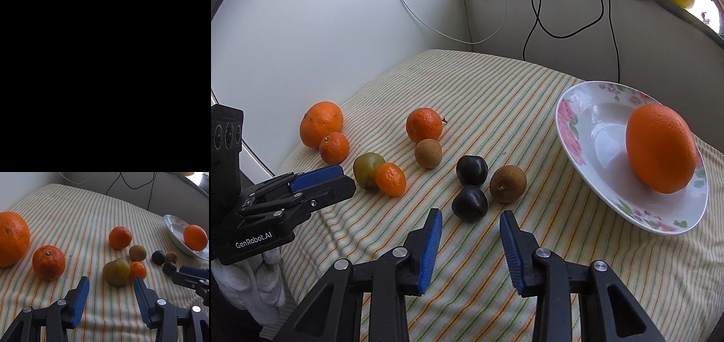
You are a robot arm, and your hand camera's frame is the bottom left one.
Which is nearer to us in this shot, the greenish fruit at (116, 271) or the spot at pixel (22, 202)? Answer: The greenish fruit at (116, 271) is nearer the lens.
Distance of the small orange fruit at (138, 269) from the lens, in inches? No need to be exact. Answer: Around 6 inches.
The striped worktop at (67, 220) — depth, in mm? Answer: Depth: 210 millimetres.
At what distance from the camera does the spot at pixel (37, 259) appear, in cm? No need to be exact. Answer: About 11 centimetres from the camera.
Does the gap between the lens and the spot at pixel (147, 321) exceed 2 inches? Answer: Yes
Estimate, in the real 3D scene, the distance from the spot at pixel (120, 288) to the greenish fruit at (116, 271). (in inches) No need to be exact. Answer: They're about 1 inch apart.
